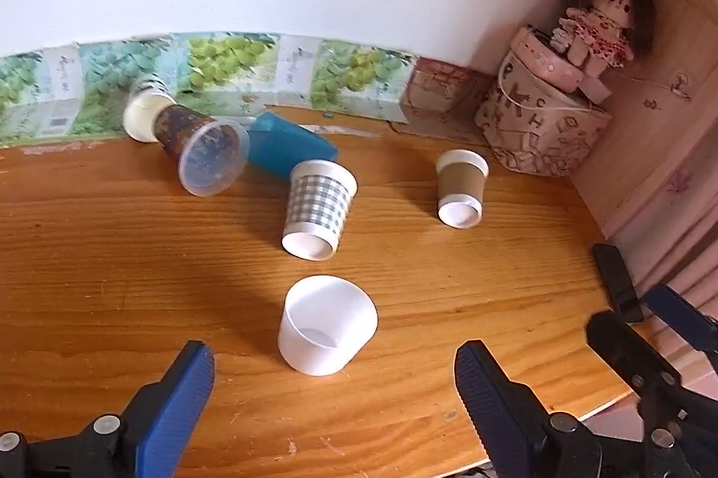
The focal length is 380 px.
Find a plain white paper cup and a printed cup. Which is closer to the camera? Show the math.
Plain white paper cup: pixel (328, 317), depth ≈ 27.5 cm
Printed cup: pixel (321, 192), depth ≈ 37.1 cm
Comparison: 27.5 < 37.1
Closer to the camera: plain white paper cup
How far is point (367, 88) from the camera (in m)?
0.580
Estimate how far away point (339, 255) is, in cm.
40.9
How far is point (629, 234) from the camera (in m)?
0.510
